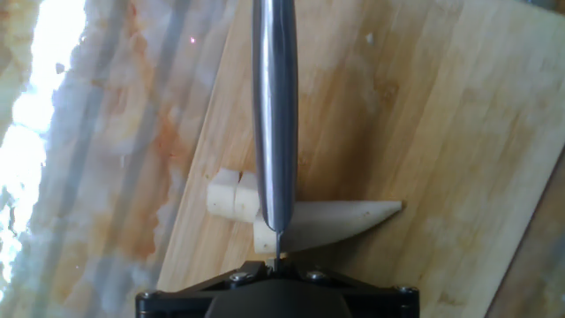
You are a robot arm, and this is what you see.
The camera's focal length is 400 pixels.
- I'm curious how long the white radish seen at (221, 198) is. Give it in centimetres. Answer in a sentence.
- The object referred to as the white radish seen at (221, 198) is roughly 3.2cm long.
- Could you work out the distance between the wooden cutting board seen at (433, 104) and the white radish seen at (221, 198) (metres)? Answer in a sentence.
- As the crow flies, the wooden cutting board seen at (433, 104) to the white radish seen at (221, 198) is 0.154m.
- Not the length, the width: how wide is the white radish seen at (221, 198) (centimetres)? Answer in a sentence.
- Width-wise, the white radish seen at (221, 198) comes in at 1.8cm.
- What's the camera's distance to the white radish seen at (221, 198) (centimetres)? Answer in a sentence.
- The camera sees the white radish seen at (221, 198) at a depth of 26.0cm.
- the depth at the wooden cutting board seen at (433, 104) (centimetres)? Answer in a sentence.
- The wooden cutting board seen at (433, 104) sits 26.7cm from the camera.
